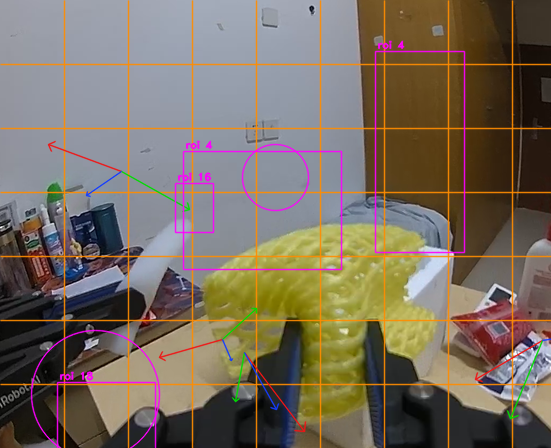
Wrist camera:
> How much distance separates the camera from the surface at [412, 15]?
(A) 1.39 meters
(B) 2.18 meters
(A)
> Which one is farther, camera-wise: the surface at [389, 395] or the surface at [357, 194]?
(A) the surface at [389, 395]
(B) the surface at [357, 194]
(B)
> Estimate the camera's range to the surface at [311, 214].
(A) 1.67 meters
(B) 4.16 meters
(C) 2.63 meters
(A)
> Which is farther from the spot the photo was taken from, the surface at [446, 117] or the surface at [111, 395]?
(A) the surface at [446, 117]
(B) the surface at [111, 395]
(A)
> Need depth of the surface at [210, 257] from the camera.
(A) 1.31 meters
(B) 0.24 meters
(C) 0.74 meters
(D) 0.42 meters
(A)
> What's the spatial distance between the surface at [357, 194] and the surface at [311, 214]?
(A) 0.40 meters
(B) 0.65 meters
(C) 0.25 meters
(A)
